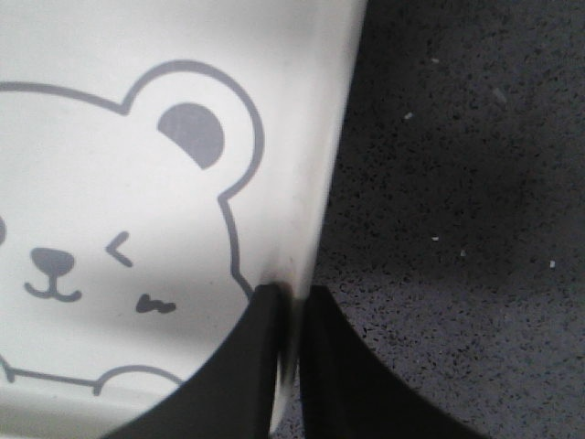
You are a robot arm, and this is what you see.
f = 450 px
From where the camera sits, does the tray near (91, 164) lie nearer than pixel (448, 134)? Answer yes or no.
Yes.
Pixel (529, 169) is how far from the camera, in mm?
191
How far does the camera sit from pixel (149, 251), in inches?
5.1
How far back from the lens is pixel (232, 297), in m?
0.132
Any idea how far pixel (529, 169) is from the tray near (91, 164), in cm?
16.8
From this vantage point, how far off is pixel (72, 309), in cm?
13.6
